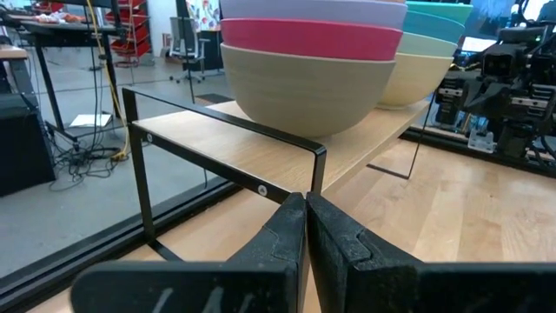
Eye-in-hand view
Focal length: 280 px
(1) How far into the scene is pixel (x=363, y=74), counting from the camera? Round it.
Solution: approximately 20 cm
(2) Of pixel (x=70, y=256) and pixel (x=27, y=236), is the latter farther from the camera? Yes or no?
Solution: yes
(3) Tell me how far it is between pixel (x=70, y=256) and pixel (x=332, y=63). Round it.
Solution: approximately 31 cm
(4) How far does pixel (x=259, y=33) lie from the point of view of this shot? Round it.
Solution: approximately 18 cm
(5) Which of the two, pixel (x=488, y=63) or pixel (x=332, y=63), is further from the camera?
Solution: pixel (x=488, y=63)
